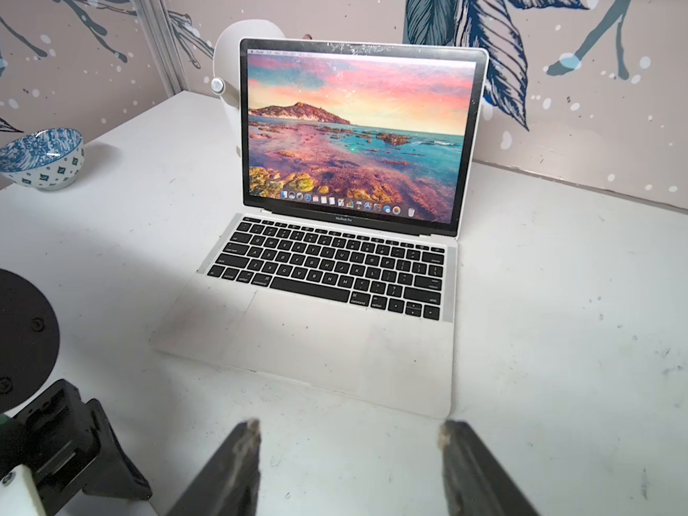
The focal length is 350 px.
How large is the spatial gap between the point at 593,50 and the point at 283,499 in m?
0.607

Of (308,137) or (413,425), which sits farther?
(308,137)

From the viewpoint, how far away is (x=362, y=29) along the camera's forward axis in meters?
0.580

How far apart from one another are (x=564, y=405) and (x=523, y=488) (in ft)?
0.273

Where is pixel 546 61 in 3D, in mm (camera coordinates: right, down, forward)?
(291, -264, 484)

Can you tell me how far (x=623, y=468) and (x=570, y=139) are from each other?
1.401 ft

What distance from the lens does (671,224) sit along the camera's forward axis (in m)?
0.460

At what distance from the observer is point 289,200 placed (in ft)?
1.603

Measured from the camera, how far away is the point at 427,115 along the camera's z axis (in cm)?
39.9

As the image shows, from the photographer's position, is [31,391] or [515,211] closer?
[31,391]

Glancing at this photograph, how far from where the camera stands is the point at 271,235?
470 mm

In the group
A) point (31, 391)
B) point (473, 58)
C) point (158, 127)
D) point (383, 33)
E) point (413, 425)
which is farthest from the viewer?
point (158, 127)

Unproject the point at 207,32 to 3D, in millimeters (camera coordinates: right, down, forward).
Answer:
(-286, -444, 720)

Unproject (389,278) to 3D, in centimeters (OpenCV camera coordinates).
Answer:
(5.5, 2.2, 41.5)

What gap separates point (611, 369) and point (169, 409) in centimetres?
42.0

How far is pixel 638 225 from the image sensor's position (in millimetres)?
460

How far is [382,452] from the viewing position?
0.991 ft

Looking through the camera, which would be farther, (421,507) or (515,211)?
(515,211)

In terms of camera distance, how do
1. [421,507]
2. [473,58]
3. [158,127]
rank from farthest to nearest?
[158,127] > [473,58] > [421,507]

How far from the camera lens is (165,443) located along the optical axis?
31.4cm

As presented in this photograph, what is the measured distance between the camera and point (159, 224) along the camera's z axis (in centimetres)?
49.8

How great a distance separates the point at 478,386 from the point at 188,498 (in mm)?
314

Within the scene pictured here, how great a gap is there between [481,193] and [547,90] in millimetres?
174
